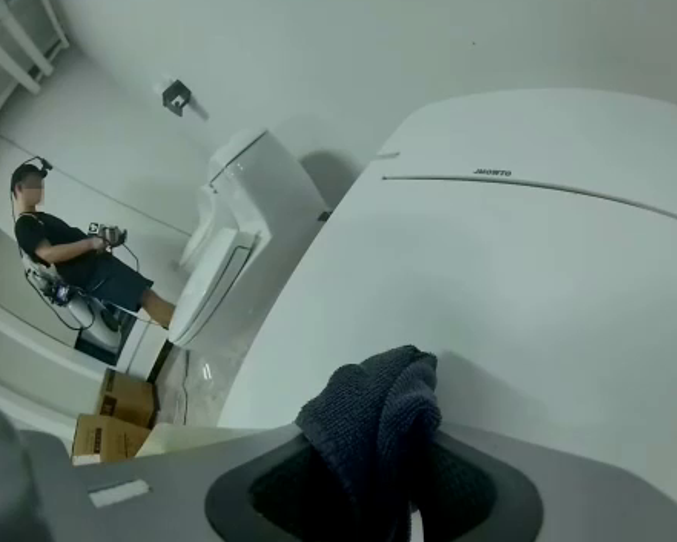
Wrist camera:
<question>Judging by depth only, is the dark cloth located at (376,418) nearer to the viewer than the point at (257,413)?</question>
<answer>Yes.</answer>
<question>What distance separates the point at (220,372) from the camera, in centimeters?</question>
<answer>128.5cm.</answer>
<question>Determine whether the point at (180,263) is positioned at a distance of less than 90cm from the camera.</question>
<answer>No.</answer>
